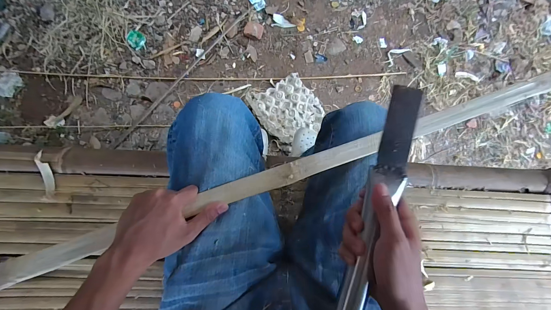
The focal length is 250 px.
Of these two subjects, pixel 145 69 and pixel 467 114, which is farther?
pixel 145 69

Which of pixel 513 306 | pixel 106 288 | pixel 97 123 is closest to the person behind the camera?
pixel 106 288

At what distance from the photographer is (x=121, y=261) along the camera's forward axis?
288 mm

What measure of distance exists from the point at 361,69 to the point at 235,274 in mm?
1149

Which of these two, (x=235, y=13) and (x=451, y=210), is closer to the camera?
(x=451, y=210)

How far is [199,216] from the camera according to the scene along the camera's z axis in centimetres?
32.9

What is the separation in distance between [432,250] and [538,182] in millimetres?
276

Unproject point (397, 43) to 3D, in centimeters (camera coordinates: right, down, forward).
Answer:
(60.3, -55.1, 124.7)

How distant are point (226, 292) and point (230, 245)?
0.185 ft

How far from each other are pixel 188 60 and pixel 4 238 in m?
0.931

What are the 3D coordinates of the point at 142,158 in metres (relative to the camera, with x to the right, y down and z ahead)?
(-0.235, 0.005, 0.447)

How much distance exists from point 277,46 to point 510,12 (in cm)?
120.6

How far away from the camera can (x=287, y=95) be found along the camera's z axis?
44.67 inches

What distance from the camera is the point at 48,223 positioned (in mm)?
414

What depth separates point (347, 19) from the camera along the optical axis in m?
1.239

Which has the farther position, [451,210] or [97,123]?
[97,123]

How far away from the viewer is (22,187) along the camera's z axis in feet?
1.376

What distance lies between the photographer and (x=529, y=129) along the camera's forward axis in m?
1.197

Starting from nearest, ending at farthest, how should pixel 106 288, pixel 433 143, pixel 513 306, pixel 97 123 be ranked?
1. pixel 106 288
2. pixel 513 306
3. pixel 97 123
4. pixel 433 143

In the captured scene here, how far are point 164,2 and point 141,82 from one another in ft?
1.316

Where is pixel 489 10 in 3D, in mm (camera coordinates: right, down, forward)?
(1071, -723, 1269)

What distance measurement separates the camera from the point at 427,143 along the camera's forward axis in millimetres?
1177

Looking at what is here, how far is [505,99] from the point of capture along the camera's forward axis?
1.236 ft
